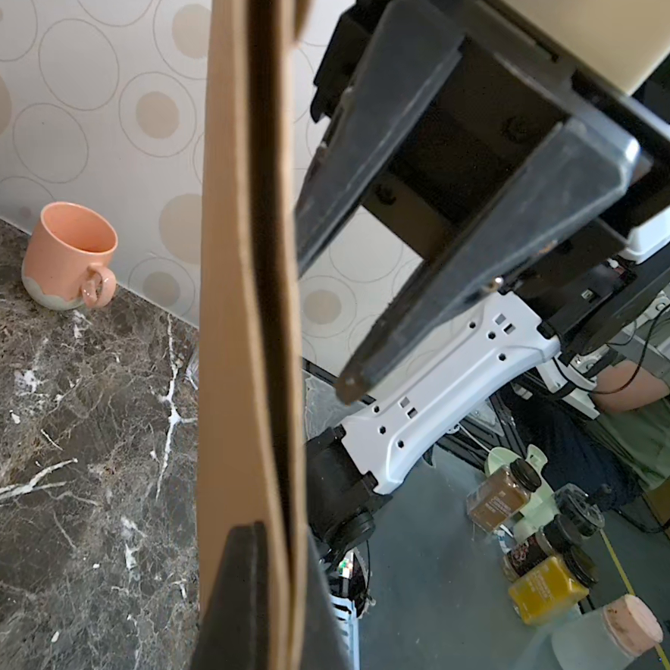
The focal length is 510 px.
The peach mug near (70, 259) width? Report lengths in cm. 10.3 cm
